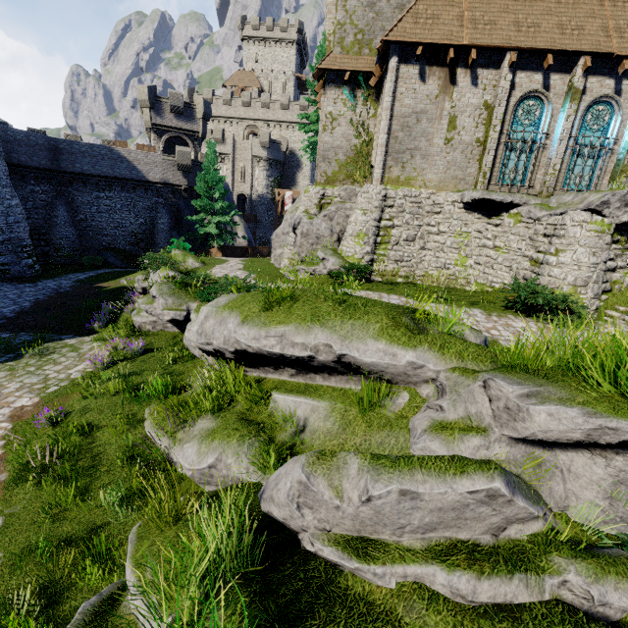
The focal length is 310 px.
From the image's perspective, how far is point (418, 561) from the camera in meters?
2.87

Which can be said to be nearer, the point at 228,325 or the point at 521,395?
the point at 521,395

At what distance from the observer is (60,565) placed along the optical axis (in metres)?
4.77

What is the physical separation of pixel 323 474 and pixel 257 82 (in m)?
70.1

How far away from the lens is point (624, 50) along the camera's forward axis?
12.9 meters

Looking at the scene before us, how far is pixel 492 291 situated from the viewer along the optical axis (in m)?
13.4

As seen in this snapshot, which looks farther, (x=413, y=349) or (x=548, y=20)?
(x=548, y=20)

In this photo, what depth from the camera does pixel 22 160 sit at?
81.6 ft

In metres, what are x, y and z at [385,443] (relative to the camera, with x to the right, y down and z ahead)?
(1.12, 2.04, 4.95)

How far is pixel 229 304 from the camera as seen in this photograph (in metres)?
8.20

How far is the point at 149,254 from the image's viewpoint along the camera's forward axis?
18172 mm

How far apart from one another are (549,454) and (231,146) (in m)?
52.9

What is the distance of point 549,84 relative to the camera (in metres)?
13.8

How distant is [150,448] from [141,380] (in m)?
2.77

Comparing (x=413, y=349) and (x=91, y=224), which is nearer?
(x=413, y=349)

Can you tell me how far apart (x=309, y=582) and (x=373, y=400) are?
3.01 metres

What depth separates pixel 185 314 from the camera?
1195cm

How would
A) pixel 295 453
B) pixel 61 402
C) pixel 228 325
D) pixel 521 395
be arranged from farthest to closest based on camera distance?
pixel 61 402 → pixel 228 325 → pixel 295 453 → pixel 521 395

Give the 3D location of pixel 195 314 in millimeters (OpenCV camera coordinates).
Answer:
(-4036, 17, 10719)

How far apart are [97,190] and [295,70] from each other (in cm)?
4723

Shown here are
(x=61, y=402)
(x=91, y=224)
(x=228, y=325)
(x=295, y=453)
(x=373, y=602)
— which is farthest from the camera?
(x=91, y=224)

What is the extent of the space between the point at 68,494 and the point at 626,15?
83.2ft

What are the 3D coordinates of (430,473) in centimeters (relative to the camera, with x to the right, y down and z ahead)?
(106, 146, 287)
